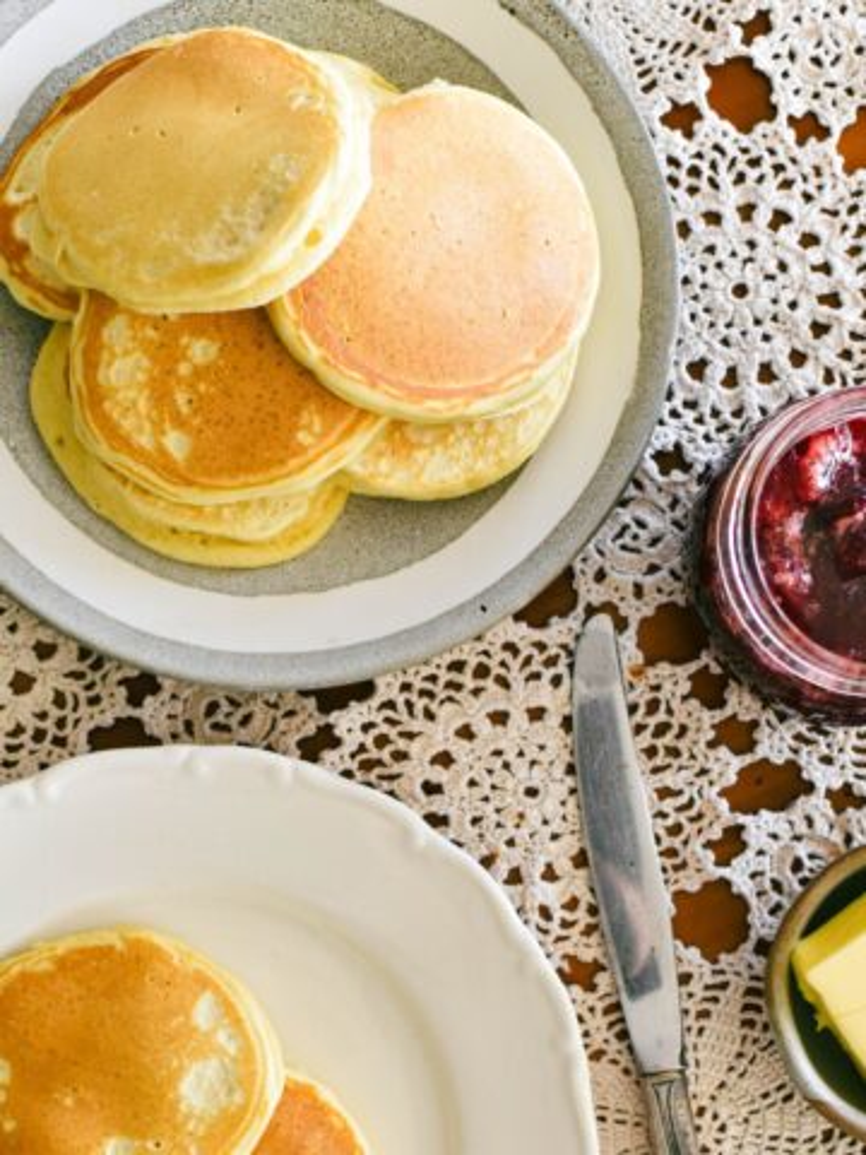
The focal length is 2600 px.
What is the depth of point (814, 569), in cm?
75.7
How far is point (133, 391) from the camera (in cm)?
73.8
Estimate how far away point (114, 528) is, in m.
0.760
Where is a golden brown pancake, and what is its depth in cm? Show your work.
Pixel: (205, 174)
Edge pixels: (37, 251), (369, 102)
Size in pixels = √((369 - 37)² + (251 - 102)²) = 364 px
Physical size ≈ 9.9 cm
Depth = focal length × physical size / size in pixels = 2600 × 9.9 / 364 = 70.7 cm
